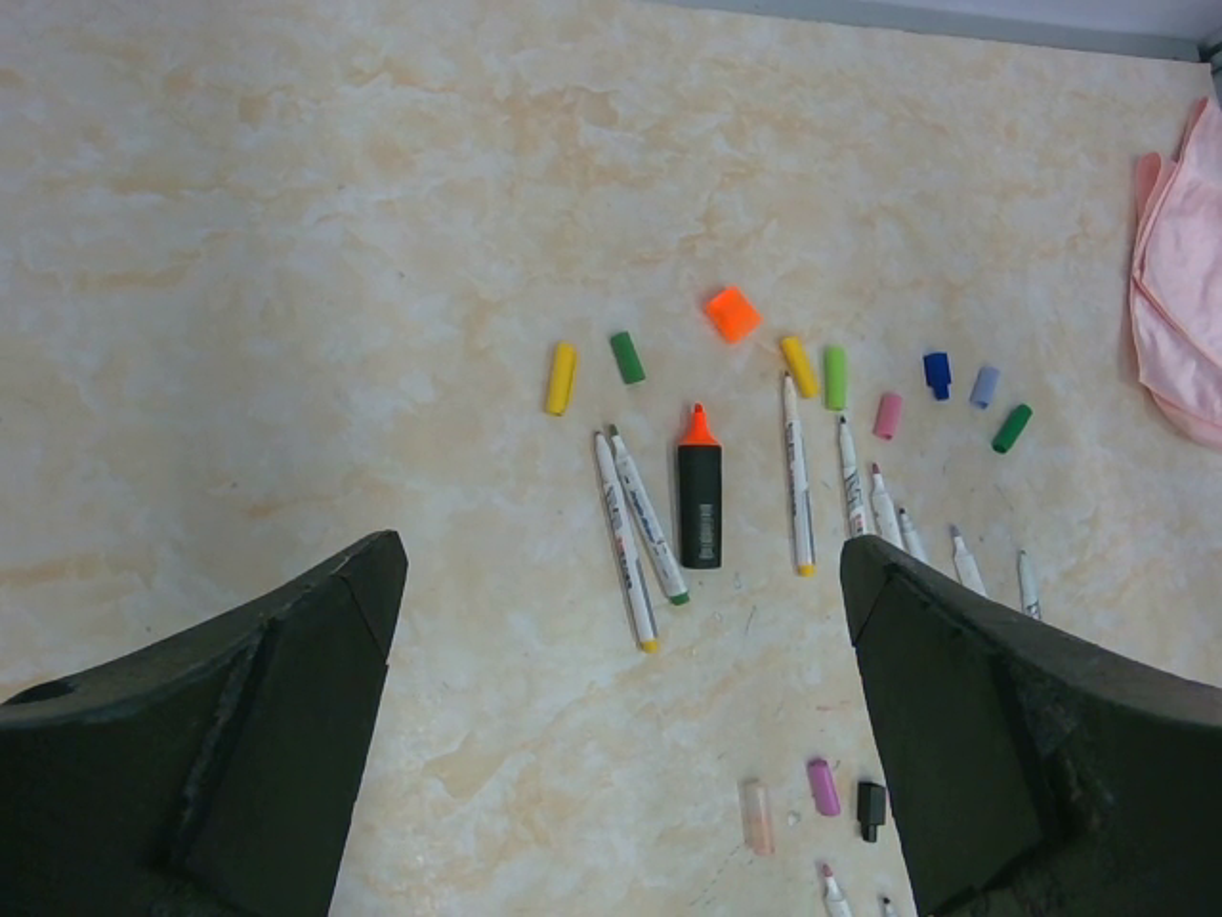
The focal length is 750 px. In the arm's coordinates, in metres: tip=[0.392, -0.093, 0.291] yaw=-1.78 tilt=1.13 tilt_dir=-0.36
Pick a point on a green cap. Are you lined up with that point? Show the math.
Green cap: at (621, 342)
Where the gripper would land if it went straight down: (475, 605)
Offset right in the picture ≈ 0.077 m
Offset up in the picture ≈ 0.155 m
Picture right, in the arm's axes = (cos(yaw), sin(yaw)) = (cos(-1.78), sin(-1.78)) = (-0.208, -0.978)
Picture up, in the arm's axes = (-sin(yaw), cos(yaw)) = (0.978, -0.208)
Move = offset right × picture right + offset up × picture up = 0.077 × (-0.208, -0.978) + 0.155 × (0.978, -0.208) = (0.136, -0.108) m
New position = tip + move = (0.392, -0.093) + (0.136, -0.108) = (0.528, -0.201) m
Length of the move = √(0.136² + (-0.108)²) = 0.174 m
Lined up (within 0.02 m)? 0.174 ≥ 0.02, so no
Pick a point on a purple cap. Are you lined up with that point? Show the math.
Purple cap: at (816, 772)
Where the gripper would land if it went straight down: (475, 605)
Offset right in the picture ≈ 0.210 m
Offset up in the picture ≈ -0.097 m
Picture right, in the arm's axes = (cos(yaw), sin(yaw)) = (cos(-1.78), sin(-1.78)) = (-0.208, -0.978)
Picture up, in the arm's axes = (-sin(yaw), cos(yaw)) = (0.978, -0.208)
Move = offset right × picture right + offset up × picture up = 0.210 × (-0.208, -0.978) + (-0.097) × (0.978, -0.208) = (-0.139, -0.185) m
New position = tip + move = (0.392, -0.093) + (-0.139, -0.185) = (0.253, -0.278) m
Length of the move = √((-0.139)² + (-0.185)²) = 0.231 m
Lined up (within 0.02 m)? 0.231 ≥ 0.02, so no
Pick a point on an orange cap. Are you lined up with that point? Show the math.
Orange cap: at (697, 434)
Where the gripper would land if it went straight down: (475, 605)
Offset right in the picture ≈ 0.125 m
Offset up in the picture ≈ 0.102 m
Picture right, in the arm's axes = (cos(yaw), sin(yaw)) = (cos(-1.78), sin(-1.78)) = (-0.208, -0.978)
Picture up, in the arm's axes = (-sin(yaw), cos(yaw)) = (0.978, -0.208)
Move = offset right × picture right + offset up × picture up = 0.125 × (-0.208, -0.978) + 0.102 × (0.978, -0.208) = (0.074, -0.143) m
New position = tip + move = (0.392, -0.093) + (0.074, -0.143) = (0.466, -0.236) m
Length of the move = √(0.074² + (-0.143)²) = 0.161 m
Lined up (within 0.02 m)? 0.161 ≥ 0.02, so no
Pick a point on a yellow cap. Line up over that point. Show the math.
Yellow cap: at (791, 344)
Where the gripper would land if it went straight down: (475, 605)
Offset right in the picture ≈ 0.194 m
Offset up in the picture ≈ 0.170 m
Picture right, in the arm's axes = (cos(yaw), sin(yaw)) = (cos(-1.78), sin(-1.78)) = (-0.208, -0.978)
Picture up, in the arm's axes = (-sin(yaw), cos(yaw)) = (0.978, -0.208)
Move = offset right × picture right + offset up × picture up = 0.194 × (-0.208, -0.978) + 0.170 × (0.978, -0.208) = (0.126, -0.225) m
New position = tip + move = (0.392, -0.093) + (0.126, -0.225) = (0.518, -0.318) m
Length of the move = √(0.126² + (-0.225)²) = 0.258 m
Lined up before the move (within 0.02 m)? 0.258 ≥ 0.02, so no
